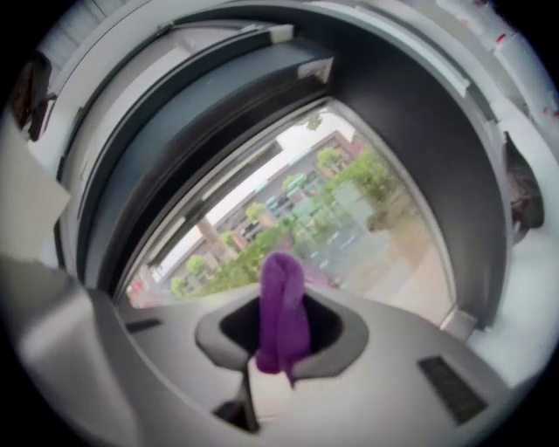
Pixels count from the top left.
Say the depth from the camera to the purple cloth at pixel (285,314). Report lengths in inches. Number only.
3.1
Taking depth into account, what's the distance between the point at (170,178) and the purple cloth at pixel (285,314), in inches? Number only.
6.7
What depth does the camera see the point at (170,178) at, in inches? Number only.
4.6
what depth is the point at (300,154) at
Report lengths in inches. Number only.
6.3
